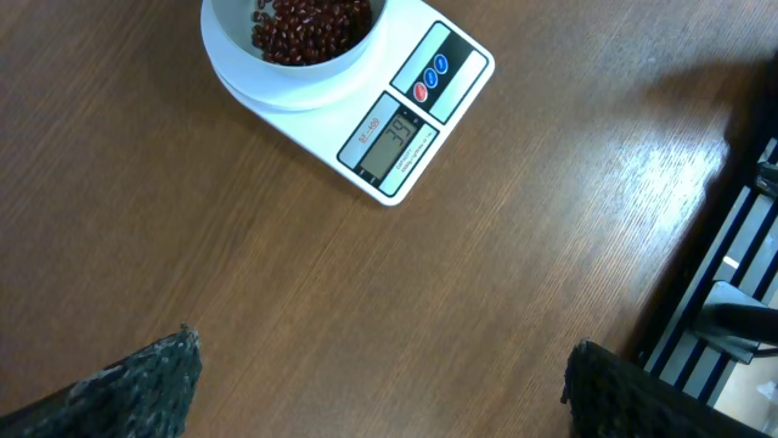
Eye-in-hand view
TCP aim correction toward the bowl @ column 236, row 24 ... left 11.0 cm / up 7.4 cm
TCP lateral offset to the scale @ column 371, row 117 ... left 1.5 cm
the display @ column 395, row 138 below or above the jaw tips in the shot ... above
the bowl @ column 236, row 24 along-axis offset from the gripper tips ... 24.2 cm
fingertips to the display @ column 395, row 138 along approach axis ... 24.1 cm
